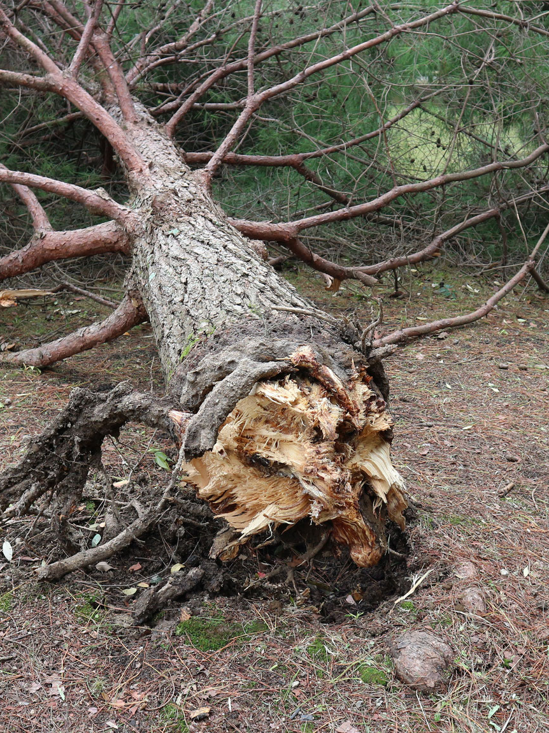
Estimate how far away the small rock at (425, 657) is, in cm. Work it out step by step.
Opposite edges: (391, 655), (453, 655)
Actual size ≈ 16.2 cm
Size in the image = 453 − 391 = 62 px
Focal length ≈ 800 px
Distance = focal length × actual size / size in the image = 800 × 16.2 / 62 = 209.0 cm
